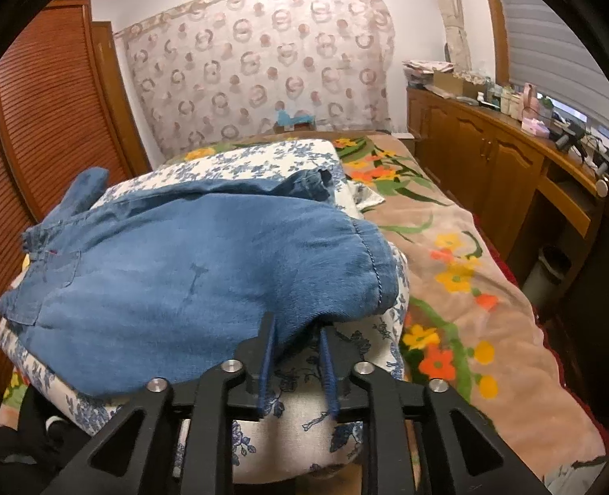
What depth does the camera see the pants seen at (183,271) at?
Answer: 17.7 cm
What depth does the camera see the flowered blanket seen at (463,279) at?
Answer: 44.9 cm
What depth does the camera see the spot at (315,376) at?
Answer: 13.2 cm
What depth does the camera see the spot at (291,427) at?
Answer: 11.0 cm
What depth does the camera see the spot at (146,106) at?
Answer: 163.1 cm
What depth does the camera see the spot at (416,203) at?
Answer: 69.2 cm
